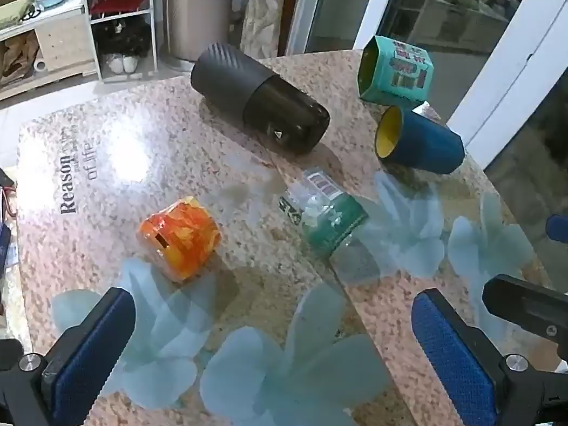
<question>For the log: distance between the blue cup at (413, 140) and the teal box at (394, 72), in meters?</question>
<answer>Approx. 0.120 meters.</answer>
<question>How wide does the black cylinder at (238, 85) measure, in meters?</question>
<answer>Approx. 0.076 meters.</answer>
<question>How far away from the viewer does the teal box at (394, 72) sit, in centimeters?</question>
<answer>Approx. 44.1 centimeters.</answer>
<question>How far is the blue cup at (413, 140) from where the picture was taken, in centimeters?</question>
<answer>Approx. 39.3 centimeters.</answer>
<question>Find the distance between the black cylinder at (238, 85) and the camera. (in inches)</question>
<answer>Approx. 15.1 inches.</answer>
